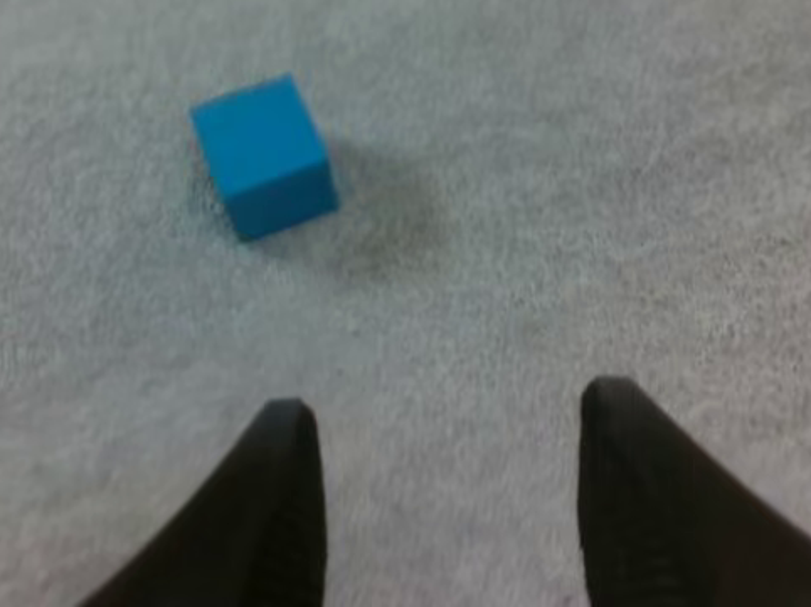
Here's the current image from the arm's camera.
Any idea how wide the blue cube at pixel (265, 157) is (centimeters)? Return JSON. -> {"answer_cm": 3.8}
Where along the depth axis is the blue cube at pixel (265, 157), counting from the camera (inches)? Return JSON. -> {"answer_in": 13.1}
